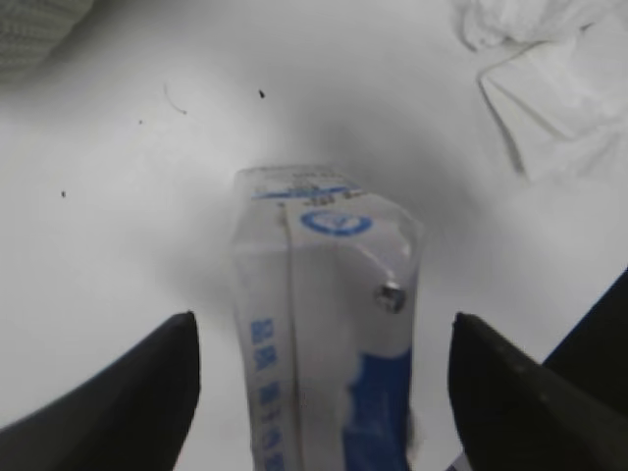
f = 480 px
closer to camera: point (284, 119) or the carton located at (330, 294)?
the carton located at (330, 294)
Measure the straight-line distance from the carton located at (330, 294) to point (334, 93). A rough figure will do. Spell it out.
five inches
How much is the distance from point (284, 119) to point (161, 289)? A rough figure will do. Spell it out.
three inches
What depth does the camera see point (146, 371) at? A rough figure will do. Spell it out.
four inches
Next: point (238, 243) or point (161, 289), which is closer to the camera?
point (238, 243)
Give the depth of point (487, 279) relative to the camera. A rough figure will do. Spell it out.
eight inches
